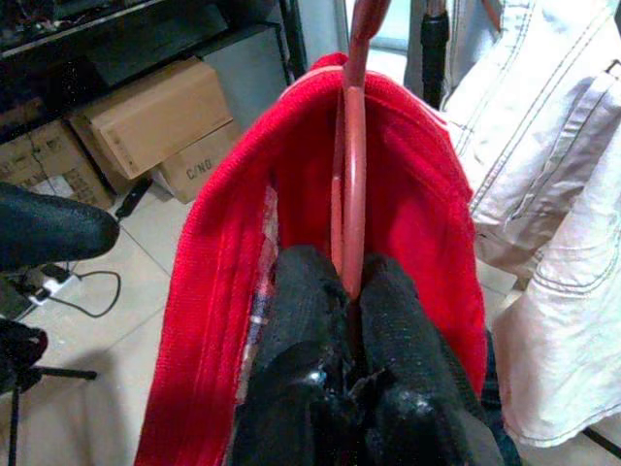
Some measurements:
shallower of point (613, 448) and point (522, 15) - point (522, 15)
camera range to point (542, 221) - 14.2 inches
proximity winner point (595, 304) vs point (576, 165) - point (576, 165)
point (358, 229) vs point (56, 50) nearer camera - point (358, 229)
point (595, 304) → point (613, 448) length - 24.6 inches
